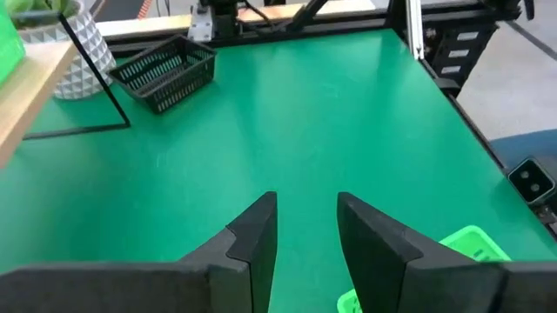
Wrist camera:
Is the spot at pixel 107,124 in front of the spot at pixel 437,213, as seen from the camera? Return a boolean.
Answer: false
Is the spot at pixel 189,176 in front of the spot at pixel 485,229, as seen from the camera? Return a boolean.
Answer: false
Is the spot at pixel 69,62 in front of the spot at pixel 217,255, as seen from the camera? Return a boolean.
Answer: false
Let me check the distance from the spot at pixel 217,255 to the spot at pixel 69,62. Answer in m.
Answer: 0.379 m
Camera-to-spot at pixel 311,229 range? Answer in m.
Answer: 0.329 m
What is the direct line distance between the spot at pixel 189,176 and the spot at pixel 437,213? Answer in m.
Answer: 0.320 m
